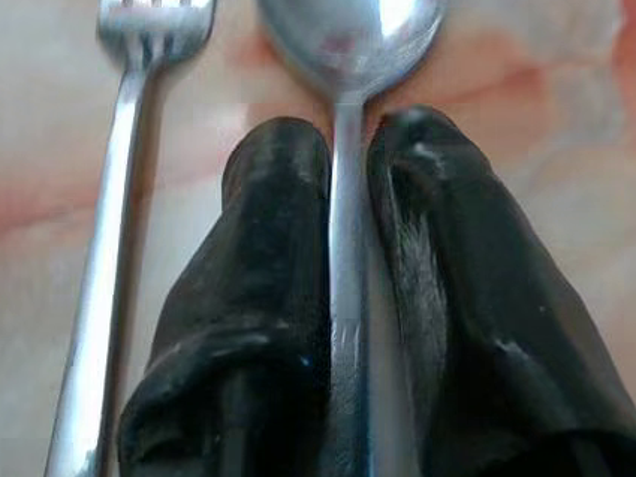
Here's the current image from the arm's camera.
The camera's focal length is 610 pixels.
Need to know if the point at (118, 160) is further from the camera than the point at (404, 208).
Answer: yes
The point at (44, 56) closer than 9.1 inches to the lens?
Answer: yes
The point at (398, 123) — depth? In inches, please. Roughly is fine. Spell it out.
Answer: four inches
the depth at the point at (8, 90)? In inches, please. Roughly is fine. Spell it out.
Answer: five inches
What's the depth of the point at (124, 94) in this frame? In inches, please. Roughly is fine. Spell it out.
Answer: four inches
What's the distance to the point at (394, 54) from the camera position? In inches, please. Roughly is fine. Spell it out.
Answer: five inches
